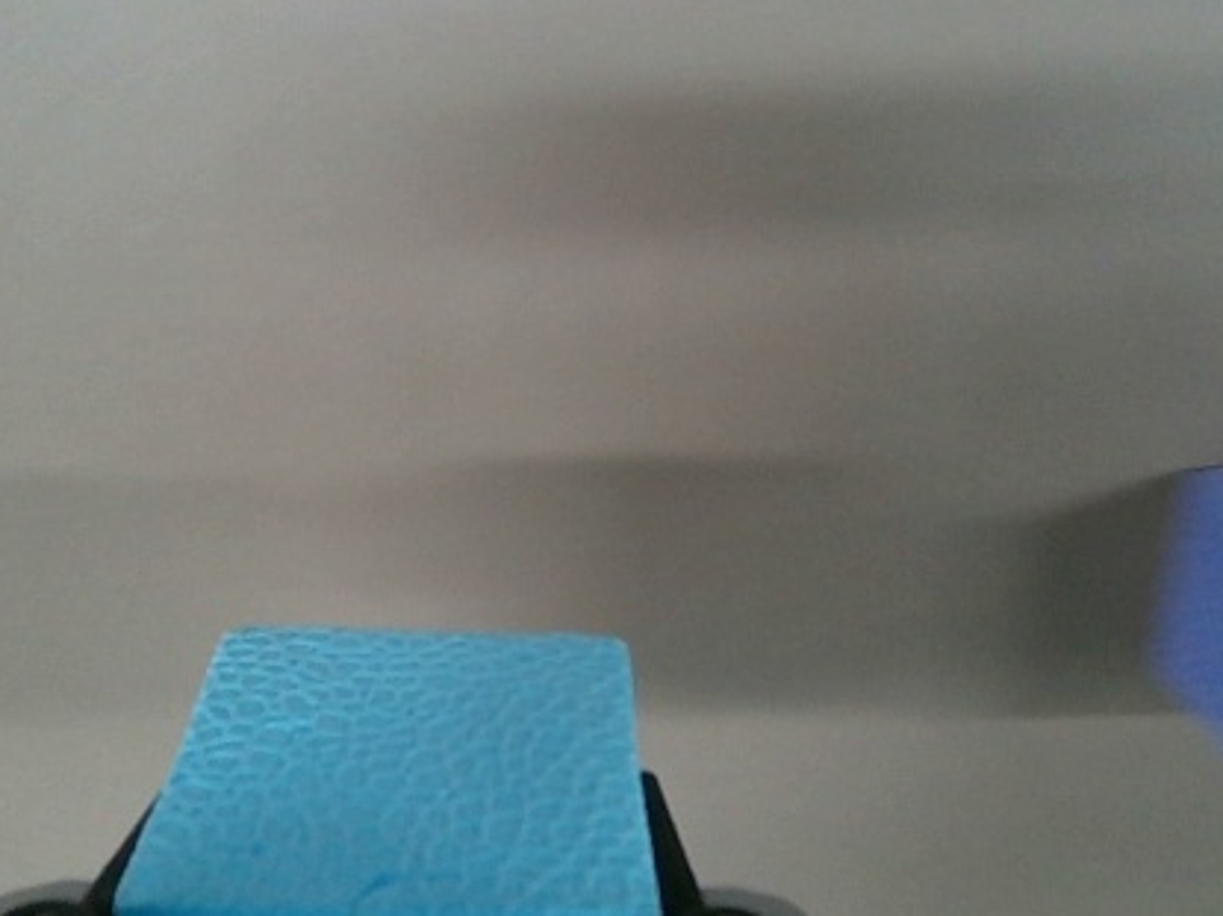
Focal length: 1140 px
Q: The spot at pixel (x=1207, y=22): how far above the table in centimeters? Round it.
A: 0
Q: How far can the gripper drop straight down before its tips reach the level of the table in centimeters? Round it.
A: 13
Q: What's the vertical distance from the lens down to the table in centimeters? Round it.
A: 26
